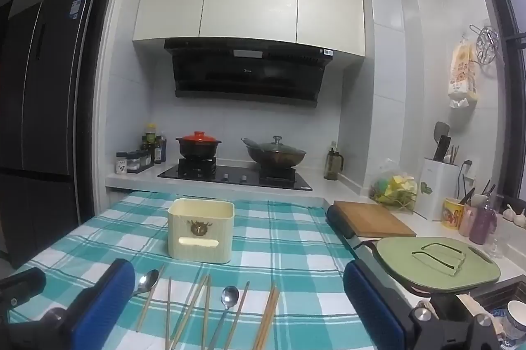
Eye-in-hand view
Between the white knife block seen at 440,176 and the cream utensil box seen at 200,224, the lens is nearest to the cream utensil box.
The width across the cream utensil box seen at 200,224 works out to 153 millimeters.
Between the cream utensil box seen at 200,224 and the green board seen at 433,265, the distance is 581 millimeters.
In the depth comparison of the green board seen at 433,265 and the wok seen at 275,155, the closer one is the green board.
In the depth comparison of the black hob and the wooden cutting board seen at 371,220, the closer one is the wooden cutting board.
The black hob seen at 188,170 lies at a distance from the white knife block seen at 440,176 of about 1200 millimeters.
